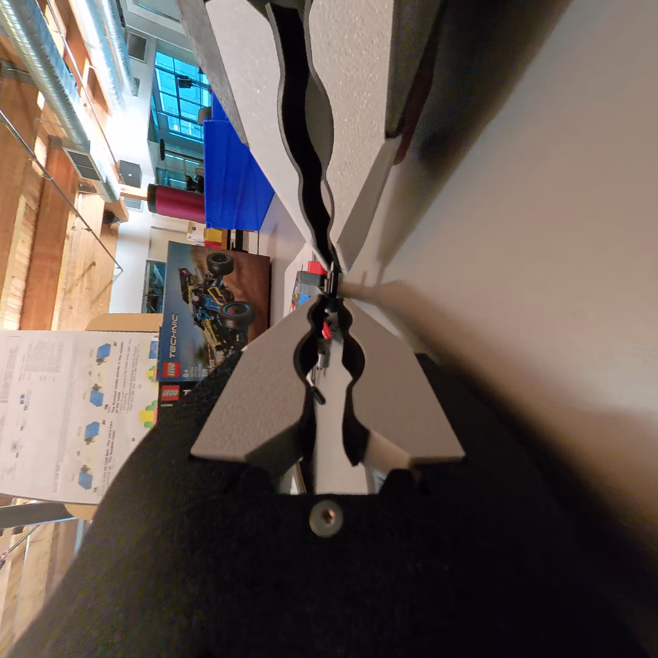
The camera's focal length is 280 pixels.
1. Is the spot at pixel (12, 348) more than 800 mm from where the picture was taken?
no
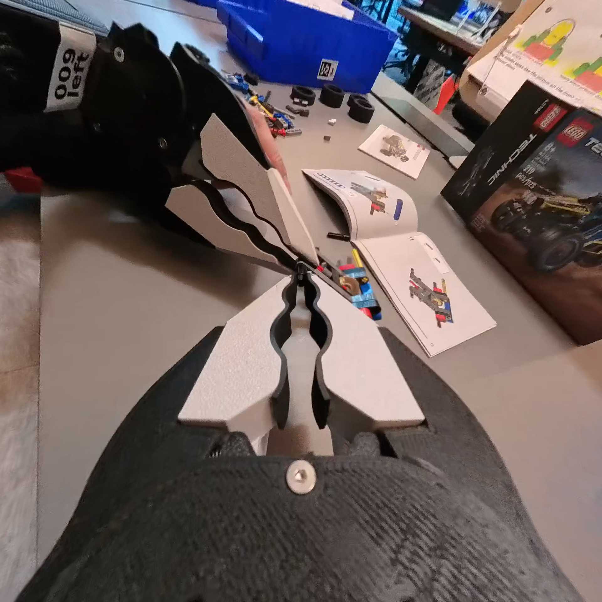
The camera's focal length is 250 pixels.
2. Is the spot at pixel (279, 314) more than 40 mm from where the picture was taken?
yes
